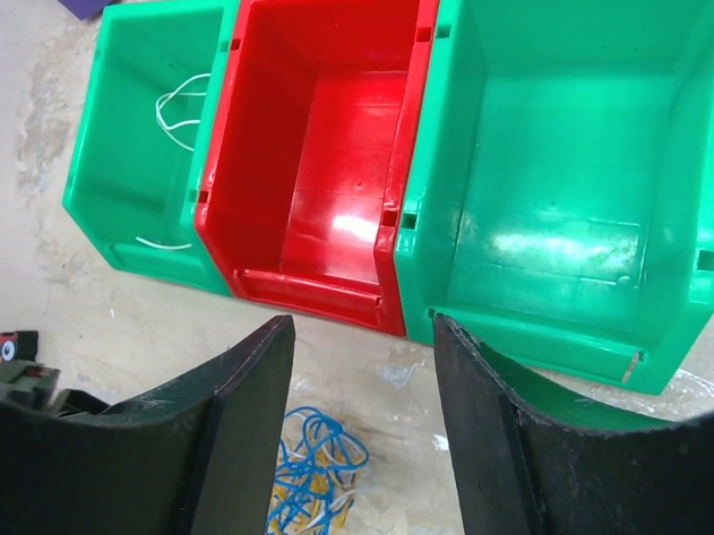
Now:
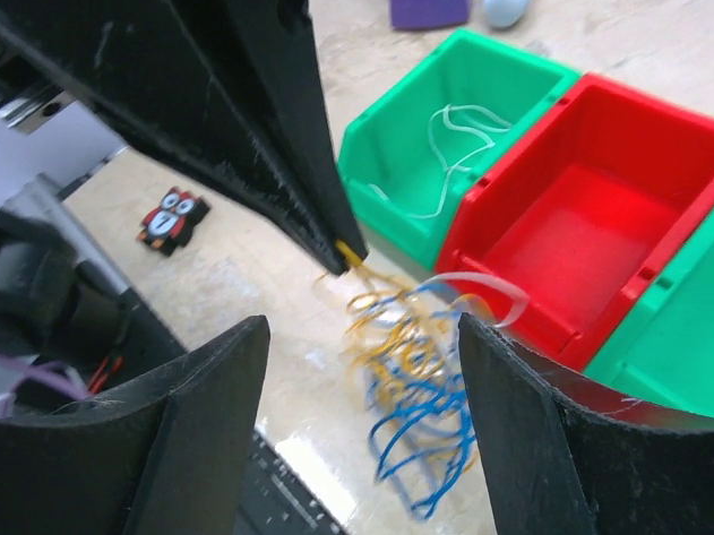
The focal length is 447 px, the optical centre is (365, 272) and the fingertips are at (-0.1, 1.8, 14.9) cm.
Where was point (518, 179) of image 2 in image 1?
[250, 156]
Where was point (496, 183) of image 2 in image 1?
[218, 187]
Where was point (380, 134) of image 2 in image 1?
[109, 177]
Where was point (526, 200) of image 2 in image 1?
[289, 158]
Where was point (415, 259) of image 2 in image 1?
[216, 292]
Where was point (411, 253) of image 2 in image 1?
[209, 289]
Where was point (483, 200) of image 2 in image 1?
[217, 213]
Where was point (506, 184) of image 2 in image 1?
[236, 175]
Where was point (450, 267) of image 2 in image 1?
[243, 289]
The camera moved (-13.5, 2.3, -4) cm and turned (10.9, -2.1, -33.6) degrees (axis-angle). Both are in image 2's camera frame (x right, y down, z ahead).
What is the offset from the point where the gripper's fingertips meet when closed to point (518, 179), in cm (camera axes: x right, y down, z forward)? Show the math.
Same point in image 1: (250, 156)
Lens distortion: small
Corrected for the turn = (250, 156) rotated by (-10.9, 2.1, 33.6) degrees = (326, 202)
Shift in x = 326 - 518 = -192 px
Pixels from centre = 326 - 365 = -39 px
Depth = (focal length × move right - pixels from centre × move ahead) / shift = (447 × (-13.5) - (-39) × (-4)) / (-192) = (-6034.5 - 156) / (-192) = -6190.5 / (-192) = 32.2 cm
Right of the camera = (x - centre x) × depth / focal length = (518 - 365) × 32.2 / 447 = 11.0 cm
Down from the camera = (y - centre y) × depth / focal length = (179 - 272) × 32.2 / 447 = -6.7 cm
From the fingertips = (right, down, depth) - fingertips = (11.0, -6.7, 32.2) - (-0.1, 1.8, 14.9) = (11.1, -8.5, 17.3) cm
If I closed now, would that point be between the fingertips? no
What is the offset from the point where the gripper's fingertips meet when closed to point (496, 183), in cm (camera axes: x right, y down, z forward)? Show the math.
Same point in image 1: (218, 187)
Lens distortion: small
Corrected for the turn = (218, 187) rotated by (-10.9, 2.1, 33.6) degrees = (284, 209)
Shift in x = 284 - 496 = -212 px
Pixels from centre = 284 - 365 = -81 px
Depth = (focal length × move right - pixels from centre × move ahead) / shift = (447 × (-13.5) - (-81) × (-4)) / (-212) = (-6034.5 - 324) / (-212) = -6358.5 / (-212) = 30.0 cm
Right of the camera = (x - centre x) × depth / focal length = (496 - 365) × 30.0 / 447 = 8.8 cm
Down from the camera = (y - centre y) × depth / focal length = (183 - 272) × 30.0 / 447 = -6.0 cm
From the fingertips = (right, down, depth) - fingertips = (8.8, -6.0, 30.0) - (-0.1, 1.8, 14.9) = (8.9, -7.8, 15.1) cm
If I closed now, would that point be between the fingertips? no
